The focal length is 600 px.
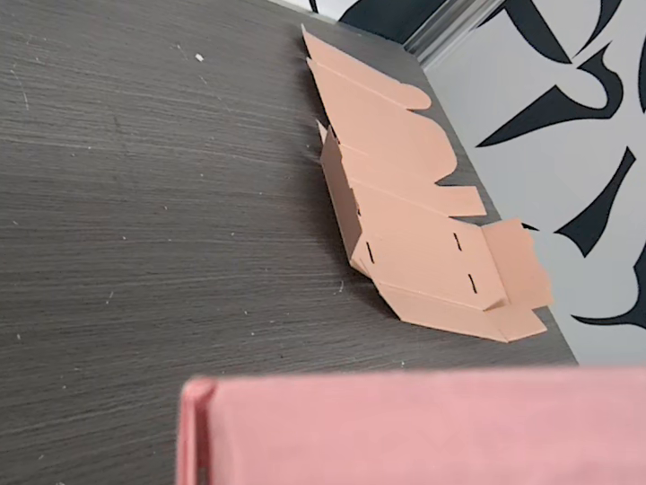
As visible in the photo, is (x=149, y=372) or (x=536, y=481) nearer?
(x=536, y=481)

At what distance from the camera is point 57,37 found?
0.395 meters

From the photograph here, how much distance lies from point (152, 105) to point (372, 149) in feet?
0.815

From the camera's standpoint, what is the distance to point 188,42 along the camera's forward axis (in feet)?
1.635

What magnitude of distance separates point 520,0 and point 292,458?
0.848 m

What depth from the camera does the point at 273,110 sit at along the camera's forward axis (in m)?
0.536

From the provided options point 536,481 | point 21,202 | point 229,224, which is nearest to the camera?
point 536,481

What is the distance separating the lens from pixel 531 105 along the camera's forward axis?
80.6cm

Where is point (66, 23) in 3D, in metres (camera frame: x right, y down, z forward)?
(-0.182, -0.144, 0.407)

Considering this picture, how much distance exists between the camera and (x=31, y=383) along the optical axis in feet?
0.868

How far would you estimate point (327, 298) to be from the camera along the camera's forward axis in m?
0.455

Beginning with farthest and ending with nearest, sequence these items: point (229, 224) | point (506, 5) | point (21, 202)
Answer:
point (506, 5), point (229, 224), point (21, 202)

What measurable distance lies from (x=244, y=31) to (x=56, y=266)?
1.087 feet

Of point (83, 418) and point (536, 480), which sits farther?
point (83, 418)

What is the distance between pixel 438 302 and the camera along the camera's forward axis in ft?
1.811

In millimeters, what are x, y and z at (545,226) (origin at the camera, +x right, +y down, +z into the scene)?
(252, -14, 790)

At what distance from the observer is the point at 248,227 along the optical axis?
433 mm

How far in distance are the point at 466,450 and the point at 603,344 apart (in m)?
0.745

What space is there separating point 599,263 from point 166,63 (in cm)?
53.1

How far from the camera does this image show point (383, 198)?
585mm

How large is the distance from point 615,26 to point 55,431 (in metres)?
0.719

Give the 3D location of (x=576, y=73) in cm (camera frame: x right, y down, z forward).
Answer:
(27.6, -17.7, 77.4)

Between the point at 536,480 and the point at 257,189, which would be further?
the point at 257,189
